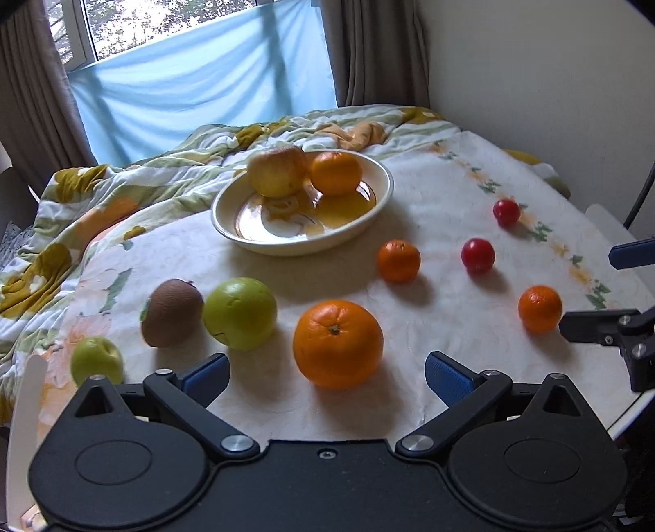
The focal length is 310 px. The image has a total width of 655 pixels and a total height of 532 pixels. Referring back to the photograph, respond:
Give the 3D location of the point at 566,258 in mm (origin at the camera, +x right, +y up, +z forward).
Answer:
(240, 27, 237)

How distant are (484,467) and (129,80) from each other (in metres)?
1.700

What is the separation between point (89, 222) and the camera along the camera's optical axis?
694 mm

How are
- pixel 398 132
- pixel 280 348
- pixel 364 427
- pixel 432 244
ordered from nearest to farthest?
pixel 364 427
pixel 280 348
pixel 432 244
pixel 398 132

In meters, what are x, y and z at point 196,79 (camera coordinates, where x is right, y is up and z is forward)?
(-0.627, 0.984, 1.109)

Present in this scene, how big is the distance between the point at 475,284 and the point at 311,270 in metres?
0.142

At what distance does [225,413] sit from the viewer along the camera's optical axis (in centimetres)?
18.8

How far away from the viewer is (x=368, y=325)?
17.9 centimetres

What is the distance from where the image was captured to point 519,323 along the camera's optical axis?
0.203m

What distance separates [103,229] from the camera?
2.353 feet

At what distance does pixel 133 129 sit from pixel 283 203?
141.9cm

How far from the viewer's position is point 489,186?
0.332 metres

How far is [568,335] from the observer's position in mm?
128

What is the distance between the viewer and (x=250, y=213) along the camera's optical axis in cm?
33.6

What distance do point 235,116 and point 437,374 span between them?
1.552 m

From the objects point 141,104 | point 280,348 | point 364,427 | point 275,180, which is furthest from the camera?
point 141,104

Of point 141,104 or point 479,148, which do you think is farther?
point 141,104

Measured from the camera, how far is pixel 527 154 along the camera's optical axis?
54.4cm

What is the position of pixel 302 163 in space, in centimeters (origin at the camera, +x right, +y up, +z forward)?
(-2.8, 13.7, 32.0)

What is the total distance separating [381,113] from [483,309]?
1070mm

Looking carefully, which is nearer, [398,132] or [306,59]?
[398,132]

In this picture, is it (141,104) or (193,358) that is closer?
(193,358)

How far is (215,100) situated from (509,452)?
1603mm
